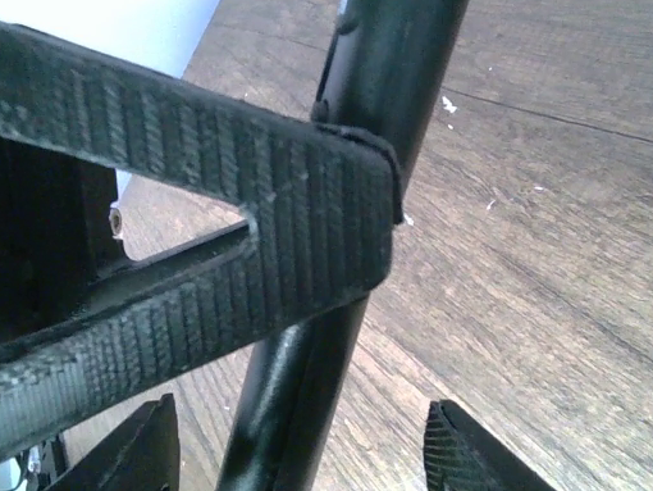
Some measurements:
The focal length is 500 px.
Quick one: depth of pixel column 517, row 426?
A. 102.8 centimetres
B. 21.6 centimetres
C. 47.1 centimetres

B

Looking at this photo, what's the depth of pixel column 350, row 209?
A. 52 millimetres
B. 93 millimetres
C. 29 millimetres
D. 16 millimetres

A

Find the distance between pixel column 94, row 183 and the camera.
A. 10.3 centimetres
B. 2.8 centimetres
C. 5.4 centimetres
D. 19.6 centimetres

A

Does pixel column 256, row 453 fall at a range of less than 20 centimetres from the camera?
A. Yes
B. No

A

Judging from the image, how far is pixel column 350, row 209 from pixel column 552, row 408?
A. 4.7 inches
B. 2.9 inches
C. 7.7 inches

C

